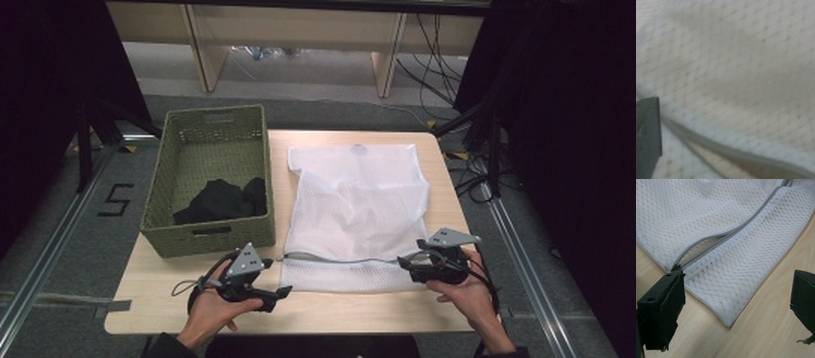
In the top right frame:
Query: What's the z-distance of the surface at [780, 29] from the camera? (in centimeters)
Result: Close to 17.1cm.
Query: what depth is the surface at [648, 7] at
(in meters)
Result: Looks like 0.215m.
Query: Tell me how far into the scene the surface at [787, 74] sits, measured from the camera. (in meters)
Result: Its depth is about 0.175m.
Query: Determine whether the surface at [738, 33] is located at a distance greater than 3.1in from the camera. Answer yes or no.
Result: Yes.
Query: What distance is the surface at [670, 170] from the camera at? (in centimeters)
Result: 14.5cm.
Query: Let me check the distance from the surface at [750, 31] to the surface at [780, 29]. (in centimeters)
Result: It's about 1.8cm.
